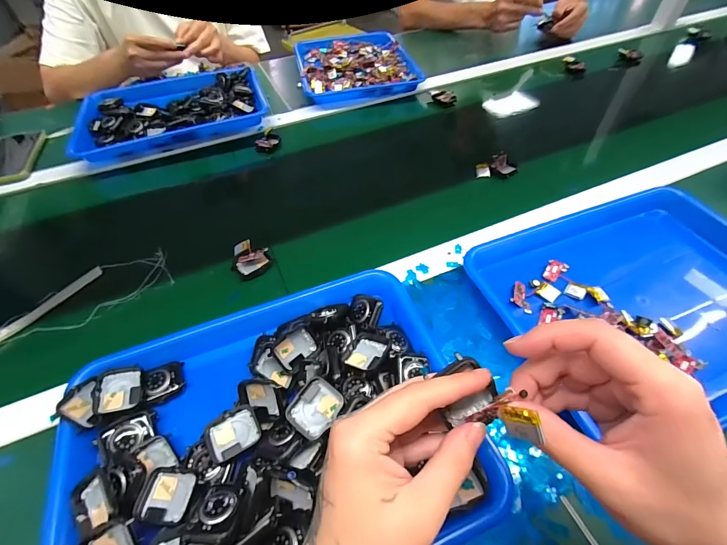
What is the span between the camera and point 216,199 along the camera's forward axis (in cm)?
98.4

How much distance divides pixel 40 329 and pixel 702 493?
22.15 inches

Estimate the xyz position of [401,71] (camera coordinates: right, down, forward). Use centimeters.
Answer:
(8.1, -43.1, 74.9)

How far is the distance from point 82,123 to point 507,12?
0.903m

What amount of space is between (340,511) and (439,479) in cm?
5.3

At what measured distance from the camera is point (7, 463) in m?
0.310

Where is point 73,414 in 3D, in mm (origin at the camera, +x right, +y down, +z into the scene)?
(-250, 122, 301)

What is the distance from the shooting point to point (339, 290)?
39.0 cm

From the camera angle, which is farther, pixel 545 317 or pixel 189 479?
pixel 545 317

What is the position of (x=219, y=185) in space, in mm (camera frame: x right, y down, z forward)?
(-403, -245, 979)

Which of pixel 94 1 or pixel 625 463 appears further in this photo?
pixel 94 1

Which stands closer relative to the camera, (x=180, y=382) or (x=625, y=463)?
(x=625, y=463)

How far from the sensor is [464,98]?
117.0 centimetres

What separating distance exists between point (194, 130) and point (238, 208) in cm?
44.8

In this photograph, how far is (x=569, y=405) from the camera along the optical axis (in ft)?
0.728

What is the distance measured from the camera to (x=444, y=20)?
91.5 cm

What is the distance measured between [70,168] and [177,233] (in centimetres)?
36.3

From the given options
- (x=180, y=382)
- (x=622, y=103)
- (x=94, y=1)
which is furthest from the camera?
(x=622, y=103)

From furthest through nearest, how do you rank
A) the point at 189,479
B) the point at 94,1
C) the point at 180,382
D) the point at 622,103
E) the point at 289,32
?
the point at 289,32, the point at 622,103, the point at 94,1, the point at 180,382, the point at 189,479

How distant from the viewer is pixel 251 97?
0.661m

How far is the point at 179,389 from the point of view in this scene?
13.25 inches

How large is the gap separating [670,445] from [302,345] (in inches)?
10.77

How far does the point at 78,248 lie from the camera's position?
0.778m
